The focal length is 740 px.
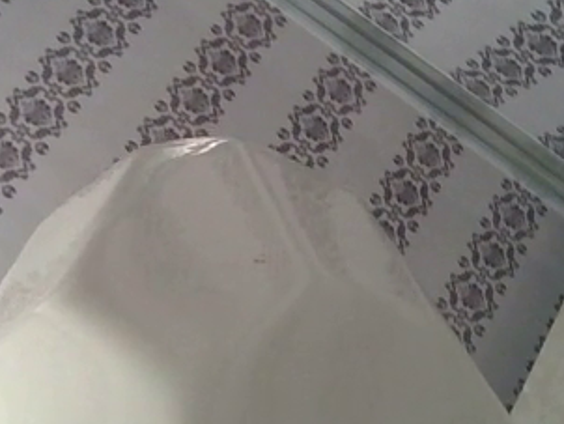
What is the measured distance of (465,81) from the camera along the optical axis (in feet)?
2.951

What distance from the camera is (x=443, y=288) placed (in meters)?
0.894

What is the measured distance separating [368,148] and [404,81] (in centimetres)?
9.5

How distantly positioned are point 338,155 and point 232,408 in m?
0.824

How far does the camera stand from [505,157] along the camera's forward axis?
94.1cm

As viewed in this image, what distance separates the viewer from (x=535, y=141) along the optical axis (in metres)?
0.930

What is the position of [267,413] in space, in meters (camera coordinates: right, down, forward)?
(-0.001, 0.019, 0.069)

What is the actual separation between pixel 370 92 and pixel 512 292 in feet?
0.972

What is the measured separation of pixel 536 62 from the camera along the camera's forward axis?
2.675 ft

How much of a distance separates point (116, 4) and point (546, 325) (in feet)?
2.103

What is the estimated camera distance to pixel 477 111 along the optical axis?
92.4 cm

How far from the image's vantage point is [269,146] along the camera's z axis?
861 mm

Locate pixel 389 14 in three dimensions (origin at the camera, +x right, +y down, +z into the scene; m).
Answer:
(0.122, -0.228, 0.867)

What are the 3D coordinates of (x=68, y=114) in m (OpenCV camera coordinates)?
(-0.237, -0.108, 0.795)

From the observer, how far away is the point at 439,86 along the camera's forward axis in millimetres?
915

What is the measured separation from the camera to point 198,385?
0.227ft

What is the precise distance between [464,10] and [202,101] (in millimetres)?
299
